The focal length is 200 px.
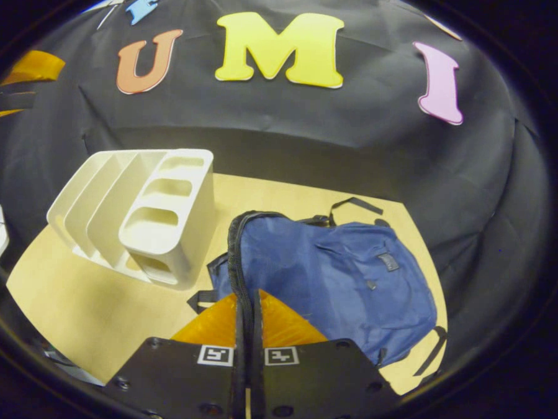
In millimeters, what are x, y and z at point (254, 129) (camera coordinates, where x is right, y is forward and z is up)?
(-66, 572, 274)

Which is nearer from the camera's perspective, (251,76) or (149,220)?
(149,220)

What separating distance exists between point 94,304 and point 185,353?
0.42 m

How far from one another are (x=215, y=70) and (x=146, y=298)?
698 mm

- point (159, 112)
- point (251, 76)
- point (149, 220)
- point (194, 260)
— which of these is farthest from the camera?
point (159, 112)

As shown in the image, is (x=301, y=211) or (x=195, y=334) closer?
(x=195, y=334)

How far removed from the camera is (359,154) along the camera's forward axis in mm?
574

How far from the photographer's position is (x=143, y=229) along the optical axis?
0.26 meters

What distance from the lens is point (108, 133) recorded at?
50.2 centimetres

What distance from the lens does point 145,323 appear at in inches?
10.01

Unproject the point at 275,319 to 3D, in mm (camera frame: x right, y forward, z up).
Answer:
(1, 101, -70)

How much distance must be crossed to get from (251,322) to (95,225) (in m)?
0.34

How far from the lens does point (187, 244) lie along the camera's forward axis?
266 mm

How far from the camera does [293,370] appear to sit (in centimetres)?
5.1

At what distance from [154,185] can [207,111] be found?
389mm

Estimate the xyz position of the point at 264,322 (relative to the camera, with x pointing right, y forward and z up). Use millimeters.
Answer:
(-6, 96, -69)

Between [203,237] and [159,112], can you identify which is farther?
[159,112]

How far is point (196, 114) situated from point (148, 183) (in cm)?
40.4

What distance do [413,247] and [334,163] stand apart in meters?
0.38

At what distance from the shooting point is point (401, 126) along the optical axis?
47.3cm

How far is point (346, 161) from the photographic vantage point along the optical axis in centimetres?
60.0

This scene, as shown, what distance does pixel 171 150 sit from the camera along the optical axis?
0.37 meters

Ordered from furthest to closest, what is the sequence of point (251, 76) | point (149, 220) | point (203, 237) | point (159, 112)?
point (159, 112) → point (251, 76) → point (203, 237) → point (149, 220)
